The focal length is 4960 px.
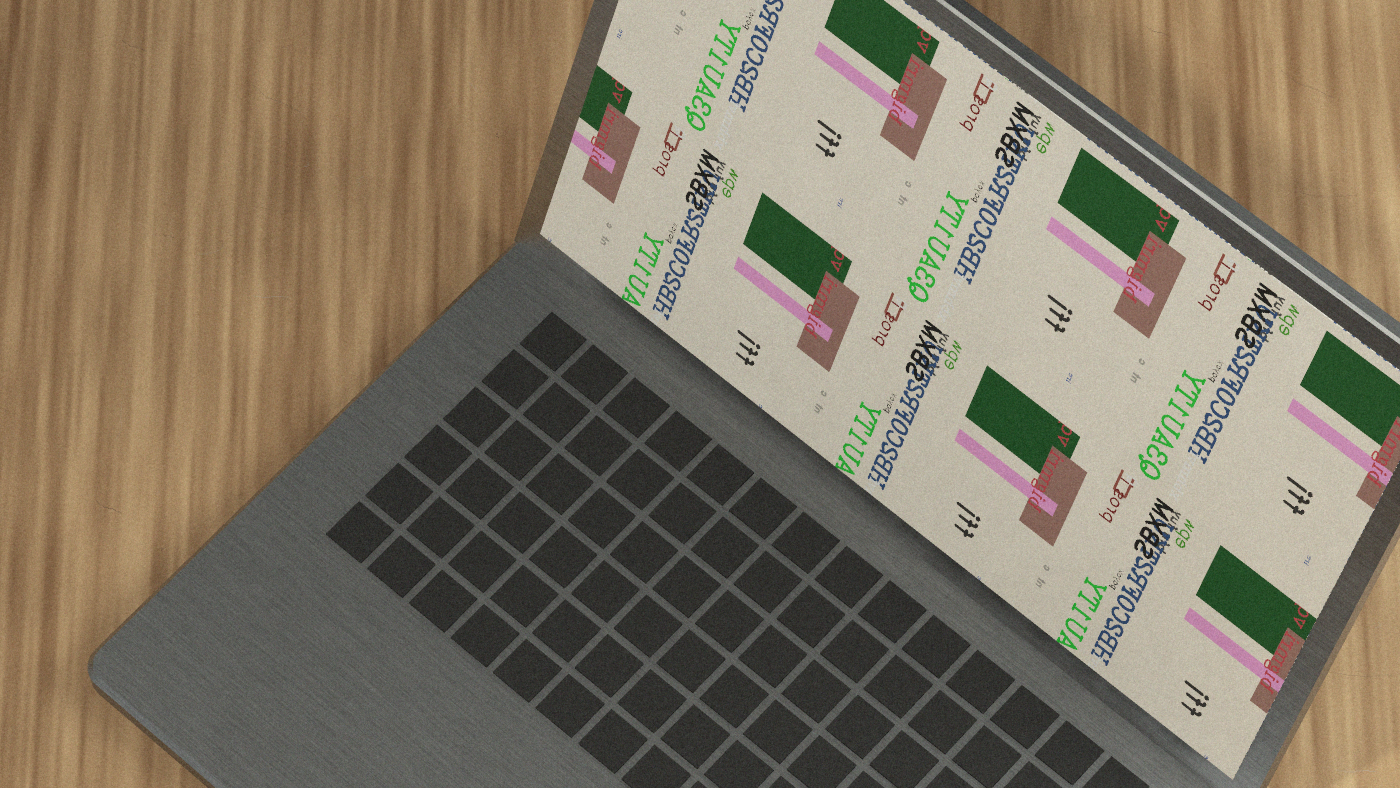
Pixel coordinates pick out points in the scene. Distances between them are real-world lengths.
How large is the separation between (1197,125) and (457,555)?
30.5 centimetres

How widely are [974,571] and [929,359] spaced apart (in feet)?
0.252

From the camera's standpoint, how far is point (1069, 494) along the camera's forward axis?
158.6 centimetres

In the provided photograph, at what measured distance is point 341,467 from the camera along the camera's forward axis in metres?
1.662

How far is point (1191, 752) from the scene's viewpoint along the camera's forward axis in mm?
1602

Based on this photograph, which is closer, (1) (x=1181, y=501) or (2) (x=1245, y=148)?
(1) (x=1181, y=501)

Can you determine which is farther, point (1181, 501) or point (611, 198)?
point (611, 198)

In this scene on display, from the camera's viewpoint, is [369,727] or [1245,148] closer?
[369,727]

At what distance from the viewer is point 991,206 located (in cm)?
155.4

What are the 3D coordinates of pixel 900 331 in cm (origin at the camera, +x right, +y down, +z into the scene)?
(6.5, -2.0, 160.2)

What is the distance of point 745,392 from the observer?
166.0 centimetres

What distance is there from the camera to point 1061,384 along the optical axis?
156.8 cm

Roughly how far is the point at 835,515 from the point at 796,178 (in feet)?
0.396

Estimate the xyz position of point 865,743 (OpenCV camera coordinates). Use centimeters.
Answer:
(5.4, 11.4, 161.1)

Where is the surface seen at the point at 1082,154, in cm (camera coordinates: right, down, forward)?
(11.7, -7.3, 152.1)

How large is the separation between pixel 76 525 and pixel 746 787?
0.248 metres

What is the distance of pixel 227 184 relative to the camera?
67.93 inches

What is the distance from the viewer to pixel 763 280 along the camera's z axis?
5.354 feet

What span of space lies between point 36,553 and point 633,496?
202 millimetres

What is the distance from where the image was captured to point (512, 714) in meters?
1.620

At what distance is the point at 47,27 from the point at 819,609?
35.8cm
